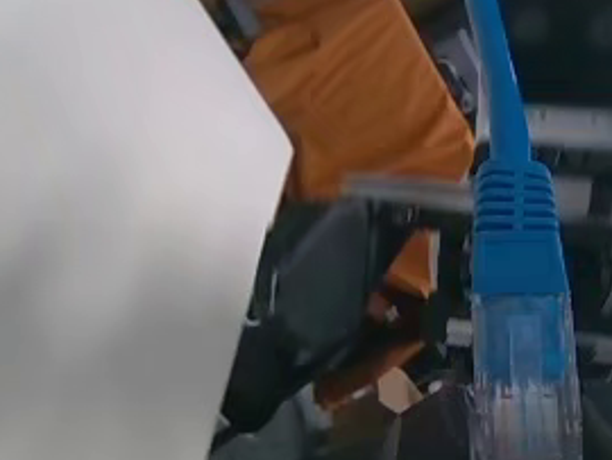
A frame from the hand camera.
How much greater is the camera distance to the spot at pixel column 200, row 302 than to the spot at pixel column 601, row 286? (Unit: cm)

20.8

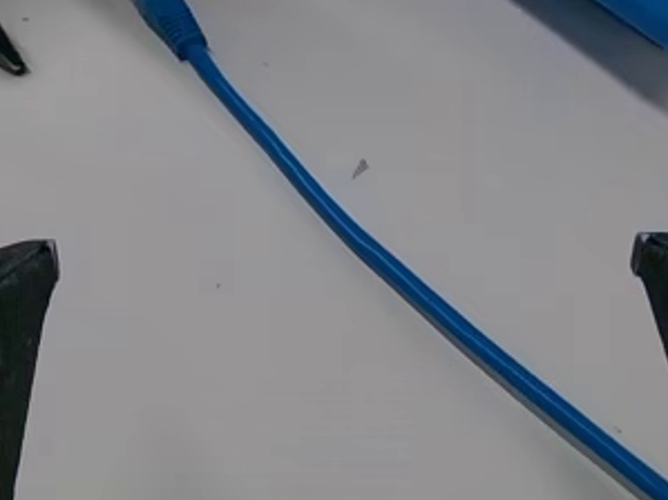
How much greater is the camera distance to the spot at pixel column 228, row 65 than to the spot at pixel column 481, row 351? (Unit: cm)

5.7

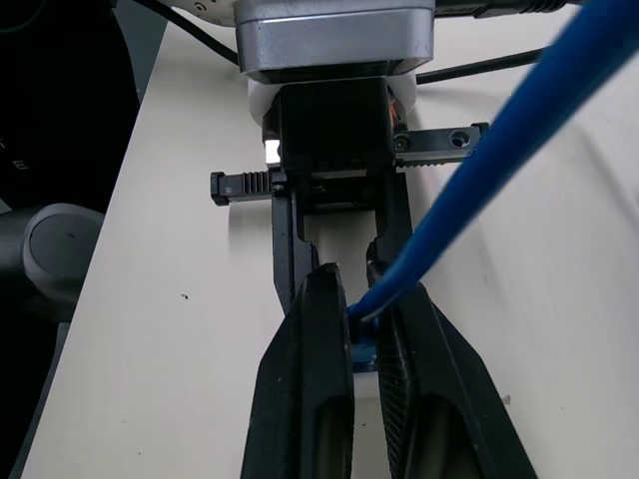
How much greater is the camera distance to the spot at pixel column 96, row 269 than to the spot at pixel column 371, row 53? (Unit: cm)

9.2

